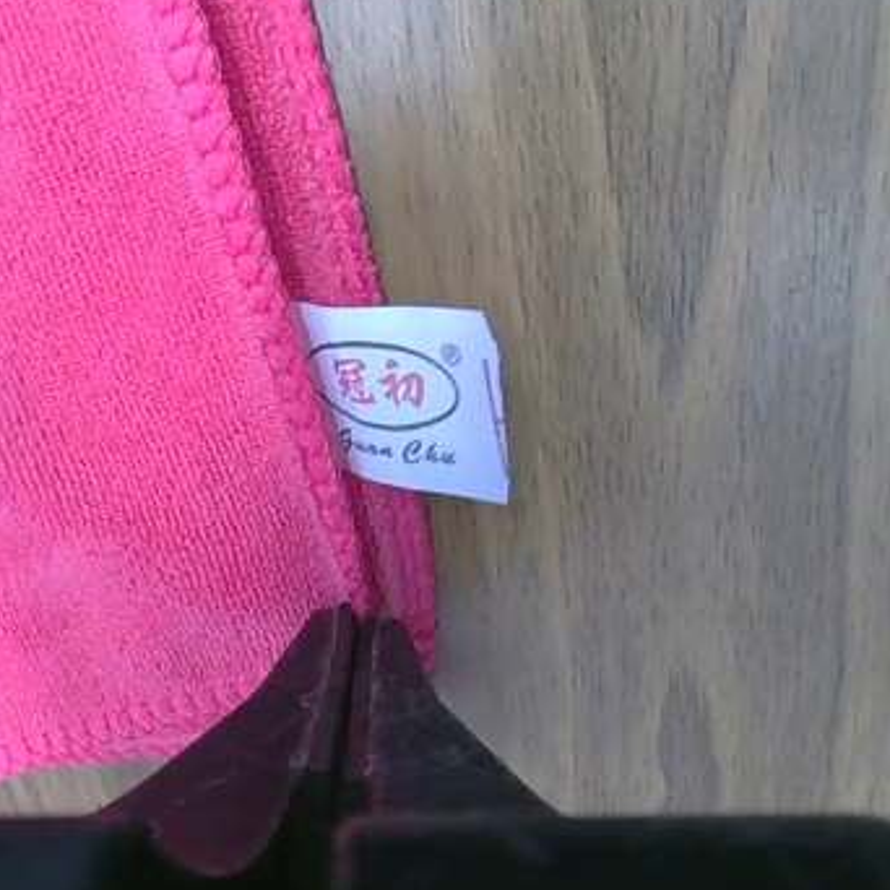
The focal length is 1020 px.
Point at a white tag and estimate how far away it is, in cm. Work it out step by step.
Pixel: (407, 402)
Endpoints: (404, 308), (404, 487)
Size in the image = 487 - 308 = 179 px
Physical size ≈ 2.5 cm
Distance = focal length × physical size / size in the image = 1020 × 2.5 / 179 = 14.2 cm
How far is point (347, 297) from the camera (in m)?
0.13
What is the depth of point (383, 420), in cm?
13.4
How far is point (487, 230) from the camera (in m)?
0.13
